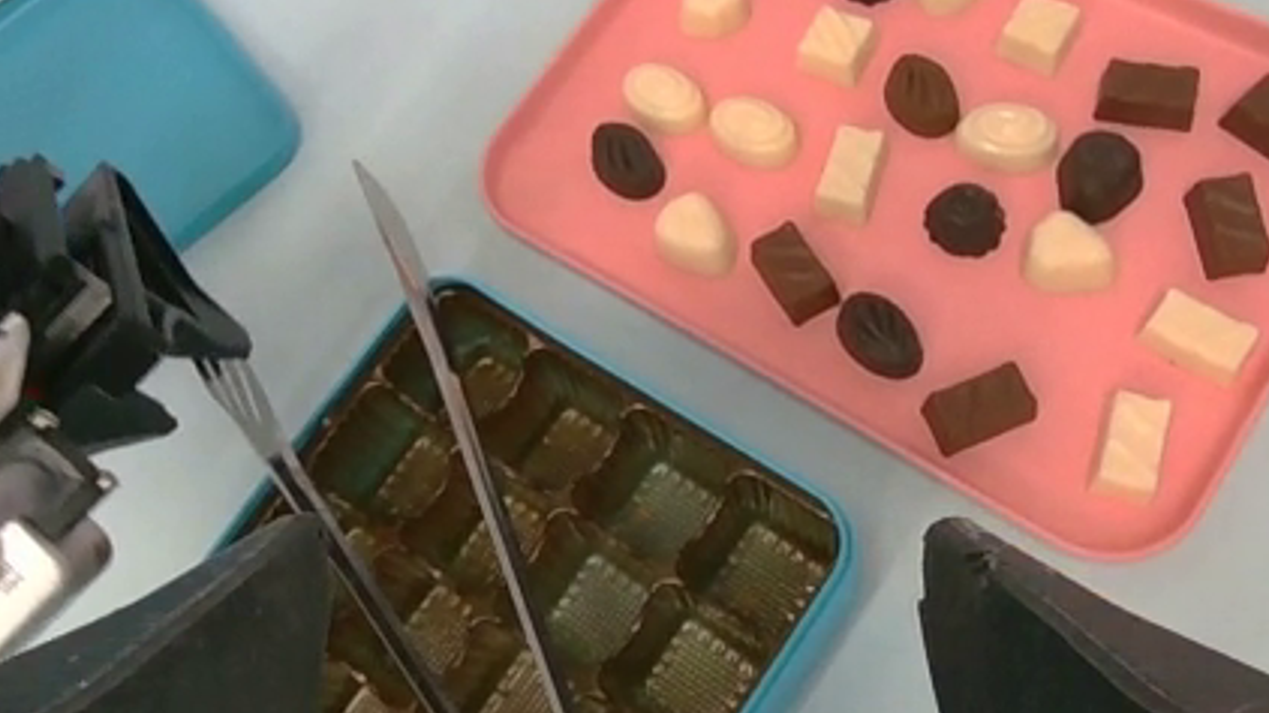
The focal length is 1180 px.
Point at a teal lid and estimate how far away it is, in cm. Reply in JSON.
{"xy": [106, 55], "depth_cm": 56.5}
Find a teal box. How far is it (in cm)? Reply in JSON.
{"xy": [834, 552], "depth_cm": 38.5}
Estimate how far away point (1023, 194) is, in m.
0.45
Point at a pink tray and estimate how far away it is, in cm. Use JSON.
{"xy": [1255, 251], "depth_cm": 41.2}
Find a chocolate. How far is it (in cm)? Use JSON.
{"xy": [963, 221], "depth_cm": 43.6}
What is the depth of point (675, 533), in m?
0.42
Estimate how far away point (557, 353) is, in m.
0.41
